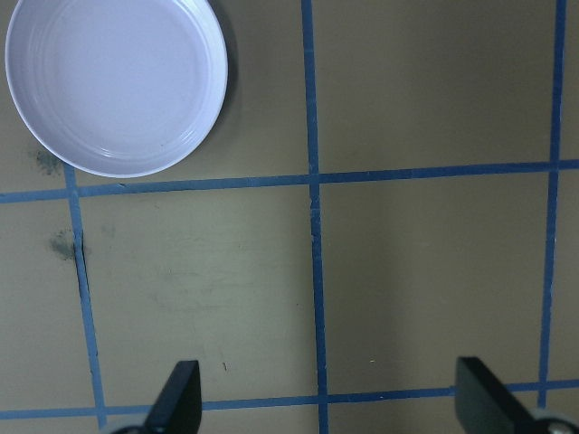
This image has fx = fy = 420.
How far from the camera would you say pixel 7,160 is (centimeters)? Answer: It's roughly 41.0 cm from the lens.
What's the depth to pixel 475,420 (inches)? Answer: Close to 5.1 in.
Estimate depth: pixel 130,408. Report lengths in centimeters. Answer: It's roughly 45.3 cm from the lens.
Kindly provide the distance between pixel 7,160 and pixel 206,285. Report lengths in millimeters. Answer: Roughly 231 mm in a straight line.
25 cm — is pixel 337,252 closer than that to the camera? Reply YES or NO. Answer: NO
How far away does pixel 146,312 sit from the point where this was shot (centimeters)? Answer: Close to 43.6 cm.
